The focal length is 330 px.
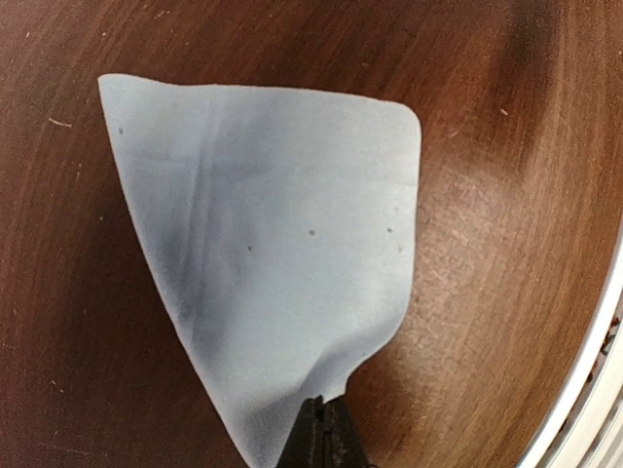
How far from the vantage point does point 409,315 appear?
0.102 m

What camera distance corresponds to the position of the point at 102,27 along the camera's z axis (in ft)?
0.350

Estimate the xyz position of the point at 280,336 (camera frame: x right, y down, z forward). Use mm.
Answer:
(-13, 30, 102)

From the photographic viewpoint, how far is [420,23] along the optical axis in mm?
104

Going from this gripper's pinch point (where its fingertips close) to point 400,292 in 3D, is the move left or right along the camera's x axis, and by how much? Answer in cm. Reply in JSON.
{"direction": "right", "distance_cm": 2.5}

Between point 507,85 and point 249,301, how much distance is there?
0.409 feet

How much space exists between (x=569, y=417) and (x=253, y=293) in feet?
0.472

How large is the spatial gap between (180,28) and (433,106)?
0.105 metres

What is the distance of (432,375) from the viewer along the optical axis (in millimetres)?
102

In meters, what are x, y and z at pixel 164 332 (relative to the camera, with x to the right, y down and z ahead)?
(-0.054, 0.031, 0.103)

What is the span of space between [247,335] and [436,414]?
72 millimetres

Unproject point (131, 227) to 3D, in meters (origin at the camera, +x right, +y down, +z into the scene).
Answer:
(-0.067, -0.006, 0.104)

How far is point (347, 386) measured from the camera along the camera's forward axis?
0.335ft

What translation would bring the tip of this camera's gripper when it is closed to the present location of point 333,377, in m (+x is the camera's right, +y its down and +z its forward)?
(0.003, -0.009, 0.009)

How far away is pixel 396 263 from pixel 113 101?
12.3 centimetres

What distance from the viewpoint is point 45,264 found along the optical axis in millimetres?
105

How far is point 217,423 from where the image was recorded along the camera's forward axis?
102 mm

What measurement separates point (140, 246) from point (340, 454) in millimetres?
92

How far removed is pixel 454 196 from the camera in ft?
0.337

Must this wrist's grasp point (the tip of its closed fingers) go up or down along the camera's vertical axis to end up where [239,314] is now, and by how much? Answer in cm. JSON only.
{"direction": "up", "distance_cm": 3.0}

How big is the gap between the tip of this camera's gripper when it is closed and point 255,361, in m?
0.028

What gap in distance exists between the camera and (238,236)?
102 millimetres
